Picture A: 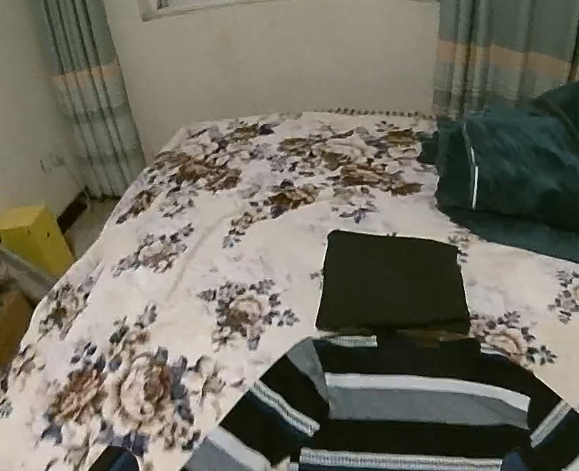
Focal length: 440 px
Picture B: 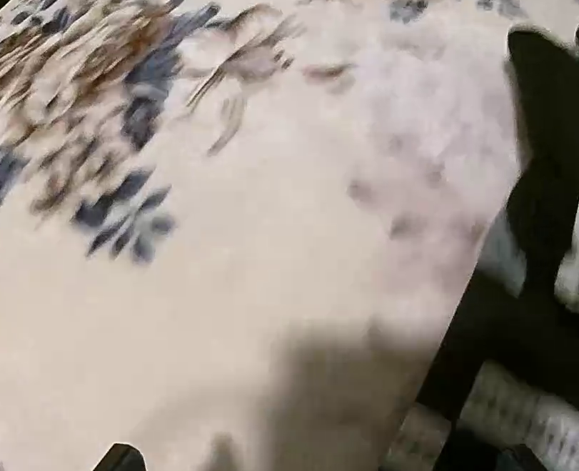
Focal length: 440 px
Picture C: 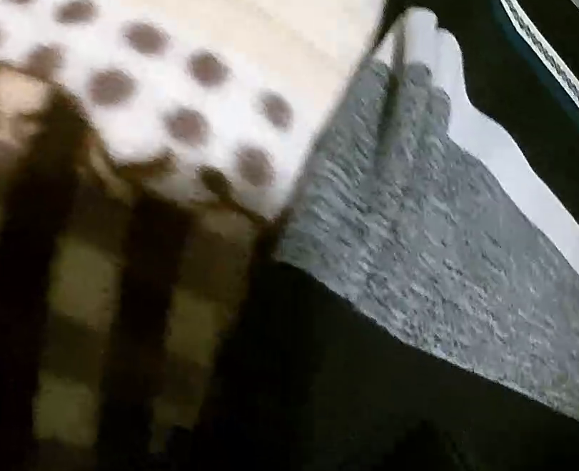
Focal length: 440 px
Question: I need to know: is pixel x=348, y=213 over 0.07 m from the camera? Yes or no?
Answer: yes

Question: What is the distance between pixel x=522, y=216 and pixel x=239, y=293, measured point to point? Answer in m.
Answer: 0.13 m

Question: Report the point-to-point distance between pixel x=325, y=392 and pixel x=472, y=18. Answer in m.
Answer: 0.17 m

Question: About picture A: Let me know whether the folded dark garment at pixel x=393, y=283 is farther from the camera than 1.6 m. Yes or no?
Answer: no

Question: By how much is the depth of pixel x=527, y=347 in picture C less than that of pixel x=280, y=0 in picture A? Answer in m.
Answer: 1.55 m

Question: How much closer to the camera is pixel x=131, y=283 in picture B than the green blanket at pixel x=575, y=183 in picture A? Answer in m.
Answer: 0.78 m

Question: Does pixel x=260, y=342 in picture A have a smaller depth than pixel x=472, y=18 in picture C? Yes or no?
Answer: no

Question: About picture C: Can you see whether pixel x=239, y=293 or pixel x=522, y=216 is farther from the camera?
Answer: pixel x=522, y=216

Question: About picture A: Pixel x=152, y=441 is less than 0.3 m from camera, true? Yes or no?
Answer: no

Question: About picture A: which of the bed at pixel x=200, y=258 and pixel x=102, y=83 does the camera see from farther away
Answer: pixel x=102, y=83

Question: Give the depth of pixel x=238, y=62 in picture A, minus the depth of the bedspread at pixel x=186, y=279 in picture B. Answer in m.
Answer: 1.71 m

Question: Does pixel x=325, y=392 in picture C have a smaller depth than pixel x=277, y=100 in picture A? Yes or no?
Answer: yes

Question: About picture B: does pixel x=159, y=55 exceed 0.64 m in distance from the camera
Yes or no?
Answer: no

